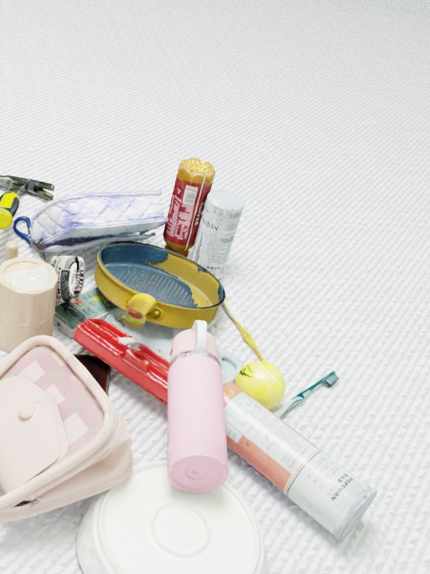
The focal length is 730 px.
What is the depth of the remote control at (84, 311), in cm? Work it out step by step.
Opposite edges: (56, 326), (105, 298)
Physical span parallel to the image plane ≈ 8.2 cm
Apparent span = sqrt((105 - 56)^2 + (326 - 298)^2) = 56 px
Distance = focal length * physical span / apparent span = 730 * 8.2 / 56 = 106.9 cm
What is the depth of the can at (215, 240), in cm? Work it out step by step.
Opposite edges: (228, 191), (204, 268)
Physical span parallel to the image plane ≈ 12.6 cm
Apparent span = sqrt((228 - 204)^2 + (268 - 191)^2) = 81 px
Distance = focal length * physical span / apparent span = 730 * 12.6 / 81 = 113.6 cm
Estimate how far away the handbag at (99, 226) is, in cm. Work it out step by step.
Opposite edges: (14, 229), (164, 204)
Physical span parallel to the image plane ≈ 23.7 cm
Apparent span = sqrt((164 - 14)^2 + (229 - 204)^2) = 152 px
Distance = focal length * physical span / apparent span = 730 * 23.7 / 152 = 113.8 cm
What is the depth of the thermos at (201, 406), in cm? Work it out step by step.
Opposite edges: (197, 320), (197, 492)
Physical span parallel to the image plane ≈ 19.6 cm
Apparent span = 492 - 320 = 172 px
Distance = focal length * physical span / apparent span = 730 * 19.6 / 172 = 83.2 cm
